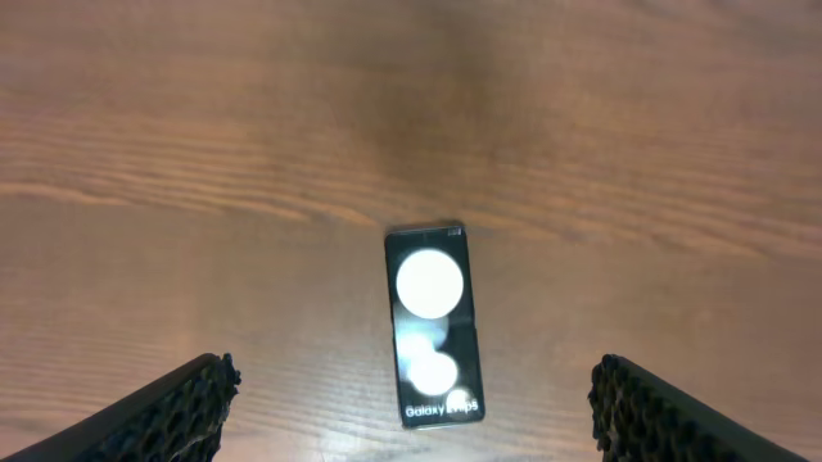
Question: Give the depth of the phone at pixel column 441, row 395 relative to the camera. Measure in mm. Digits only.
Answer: 339

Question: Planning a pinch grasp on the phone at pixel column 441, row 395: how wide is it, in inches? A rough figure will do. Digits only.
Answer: 3

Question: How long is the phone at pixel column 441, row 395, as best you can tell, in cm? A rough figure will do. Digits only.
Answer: 16

